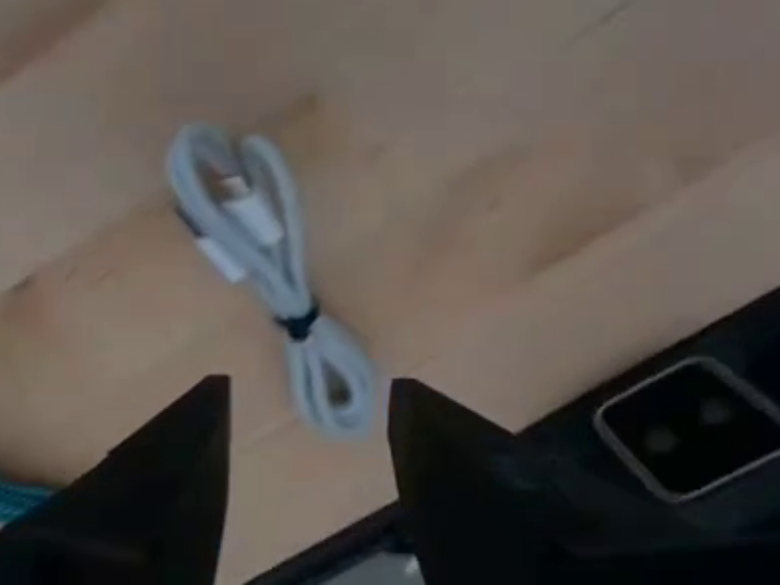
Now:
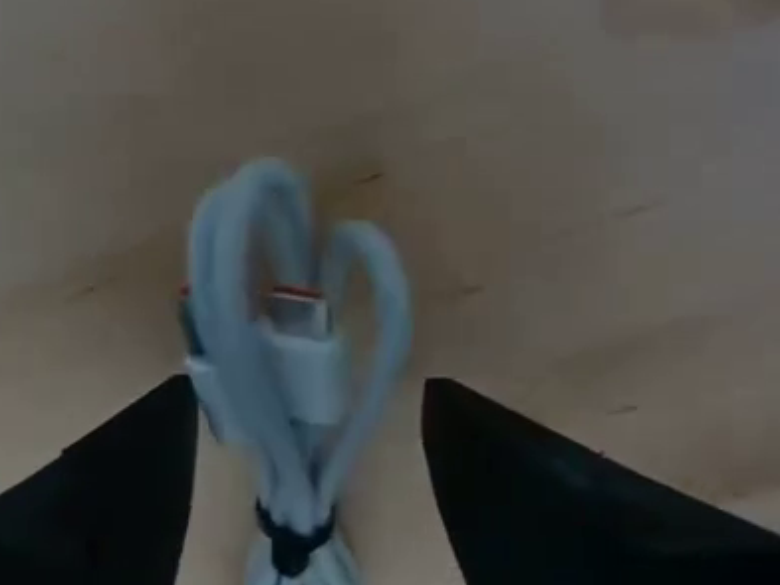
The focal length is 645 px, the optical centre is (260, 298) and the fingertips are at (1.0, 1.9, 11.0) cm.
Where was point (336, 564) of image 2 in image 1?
[331, 331]
